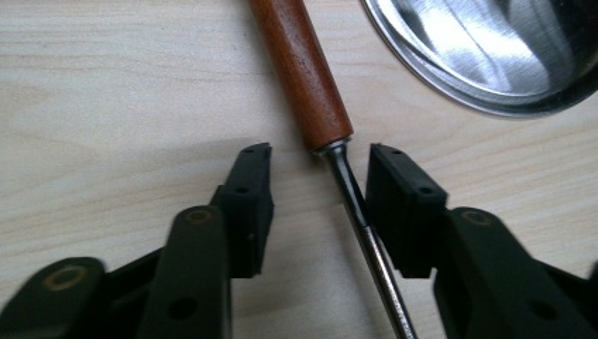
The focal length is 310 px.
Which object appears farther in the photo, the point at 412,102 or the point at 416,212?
the point at 412,102

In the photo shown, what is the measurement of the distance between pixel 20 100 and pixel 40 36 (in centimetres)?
2.2

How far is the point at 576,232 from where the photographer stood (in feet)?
0.450

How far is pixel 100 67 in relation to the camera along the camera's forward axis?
0.104 meters

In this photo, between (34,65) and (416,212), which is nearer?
(416,212)

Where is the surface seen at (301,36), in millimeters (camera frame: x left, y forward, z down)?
(-1, 90, -39)

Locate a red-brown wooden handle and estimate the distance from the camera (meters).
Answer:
(299,69), 0.090 meters

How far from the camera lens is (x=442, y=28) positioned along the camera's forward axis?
0.124m

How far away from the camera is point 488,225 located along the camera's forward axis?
0.225 ft

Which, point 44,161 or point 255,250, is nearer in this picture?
point 255,250

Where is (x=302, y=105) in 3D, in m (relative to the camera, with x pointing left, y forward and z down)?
(-0.001, 0.092, -0.019)

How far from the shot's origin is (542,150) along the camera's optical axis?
0.444ft

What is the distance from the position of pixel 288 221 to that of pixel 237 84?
5.4 cm

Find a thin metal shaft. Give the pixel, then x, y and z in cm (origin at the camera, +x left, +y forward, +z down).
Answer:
(357, 205), at (-1.8, 9.5, 1.1)

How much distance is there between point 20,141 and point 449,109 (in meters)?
0.156

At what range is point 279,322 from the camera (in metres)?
0.111

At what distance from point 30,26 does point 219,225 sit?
9.8 centimetres

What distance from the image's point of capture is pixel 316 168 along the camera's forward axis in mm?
116

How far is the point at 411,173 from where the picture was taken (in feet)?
0.270
